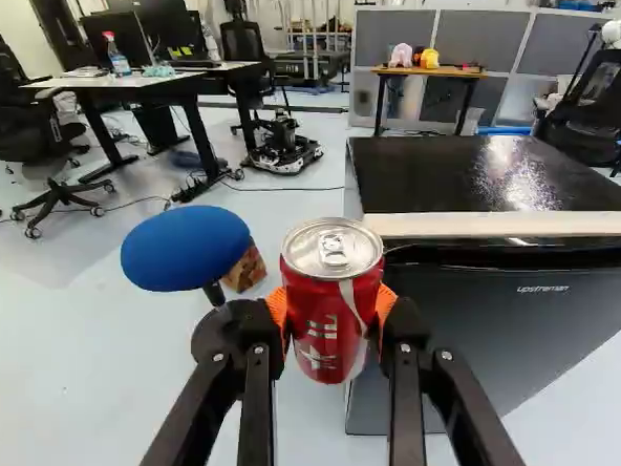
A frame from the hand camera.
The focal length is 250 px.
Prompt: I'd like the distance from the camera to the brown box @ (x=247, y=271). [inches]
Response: approximately 47.7 in

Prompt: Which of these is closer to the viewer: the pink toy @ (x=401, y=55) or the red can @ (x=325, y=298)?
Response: the red can

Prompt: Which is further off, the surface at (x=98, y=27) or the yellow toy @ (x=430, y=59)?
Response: the yellow toy @ (x=430, y=59)

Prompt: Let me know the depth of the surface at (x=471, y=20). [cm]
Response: approximately 231.3 cm

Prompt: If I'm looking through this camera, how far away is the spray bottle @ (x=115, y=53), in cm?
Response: approximately 159.6 cm

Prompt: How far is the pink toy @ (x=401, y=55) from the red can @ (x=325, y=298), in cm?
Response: approximately 303.3 cm

